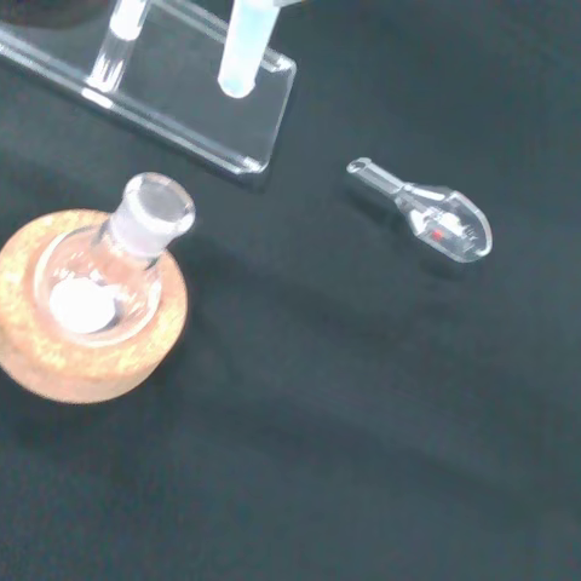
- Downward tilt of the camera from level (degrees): 51
